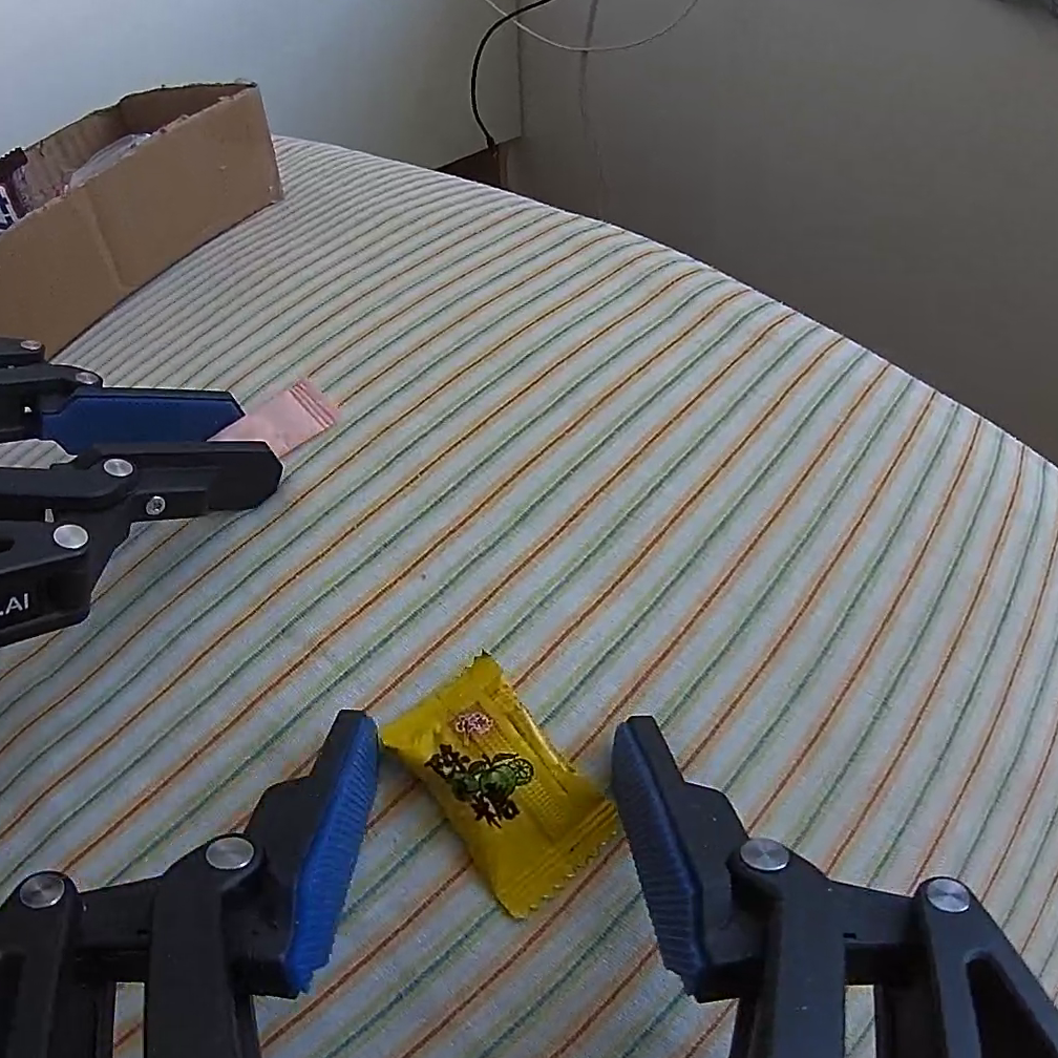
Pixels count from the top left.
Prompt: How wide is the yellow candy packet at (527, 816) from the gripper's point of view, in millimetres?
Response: 24 millimetres

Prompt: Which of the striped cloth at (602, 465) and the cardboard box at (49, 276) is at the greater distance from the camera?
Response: the cardboard box

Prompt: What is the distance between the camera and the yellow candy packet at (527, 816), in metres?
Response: 0.113 metres

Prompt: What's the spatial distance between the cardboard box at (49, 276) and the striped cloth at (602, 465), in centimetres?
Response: 22.1 centimetres

